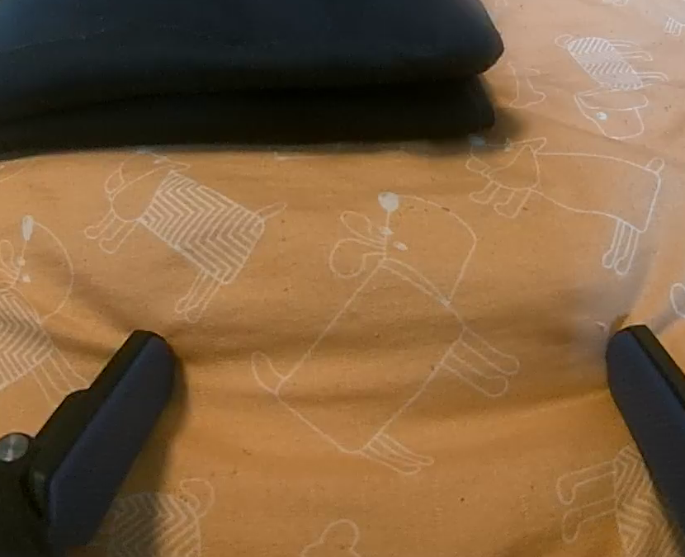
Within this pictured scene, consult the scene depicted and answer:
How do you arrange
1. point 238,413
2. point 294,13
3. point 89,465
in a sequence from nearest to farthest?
point 89,465
point 238,413
point 294,13

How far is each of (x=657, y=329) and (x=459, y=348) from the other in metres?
0.050

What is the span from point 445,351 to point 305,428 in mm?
36

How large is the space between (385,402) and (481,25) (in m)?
0.123

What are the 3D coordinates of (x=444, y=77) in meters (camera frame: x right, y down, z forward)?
(0.031, -0.061, 0.143)

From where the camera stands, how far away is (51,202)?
146mm

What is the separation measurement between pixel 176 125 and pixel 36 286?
2.71 inches

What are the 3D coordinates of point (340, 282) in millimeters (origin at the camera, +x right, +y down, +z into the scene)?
(-1, 1, 123)

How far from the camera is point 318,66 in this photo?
0.144m

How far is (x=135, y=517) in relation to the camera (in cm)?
9.9

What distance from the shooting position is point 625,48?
6.33 inches

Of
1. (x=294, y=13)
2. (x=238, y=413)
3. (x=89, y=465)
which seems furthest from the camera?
(x=294, y=13)

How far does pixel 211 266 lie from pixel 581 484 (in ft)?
0.339

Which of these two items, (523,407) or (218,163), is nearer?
(523,407)

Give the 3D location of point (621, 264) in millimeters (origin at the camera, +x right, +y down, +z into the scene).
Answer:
(71, -2, 116)

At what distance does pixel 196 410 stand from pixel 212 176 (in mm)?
70

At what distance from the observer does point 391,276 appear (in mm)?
122

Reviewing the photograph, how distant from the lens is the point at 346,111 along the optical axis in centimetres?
14.8

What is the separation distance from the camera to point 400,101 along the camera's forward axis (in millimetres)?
147

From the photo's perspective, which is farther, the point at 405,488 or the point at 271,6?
the point at 271,6

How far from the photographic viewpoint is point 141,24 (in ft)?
0.539

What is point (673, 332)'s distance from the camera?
10.5 cm

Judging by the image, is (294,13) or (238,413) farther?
(294,13)
